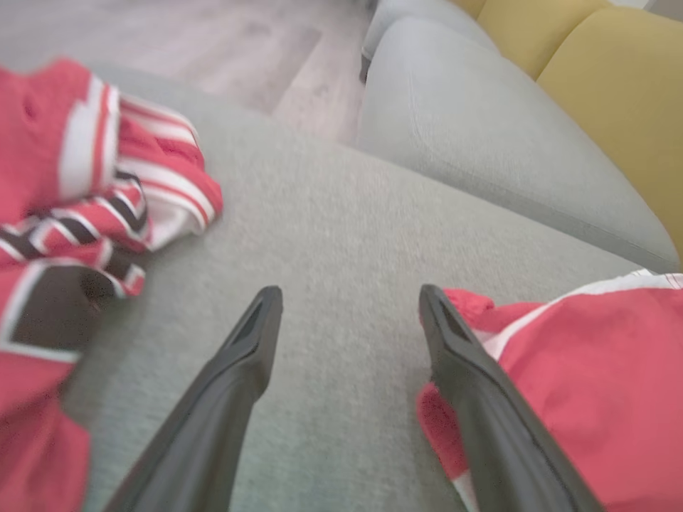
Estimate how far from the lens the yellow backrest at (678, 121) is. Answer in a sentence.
The camera depth at the yellow backrest at (678, 121) is 0.726 meters.
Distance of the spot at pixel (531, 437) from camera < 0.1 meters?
yes
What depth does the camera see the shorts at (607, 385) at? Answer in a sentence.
The z-distance from the camera to the shorts at (607, 385) is 0.147 meters.
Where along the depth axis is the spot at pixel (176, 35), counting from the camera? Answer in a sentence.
In camera coordinates, the spot at pixel (176, 35) has a depth of 1.283 meters.
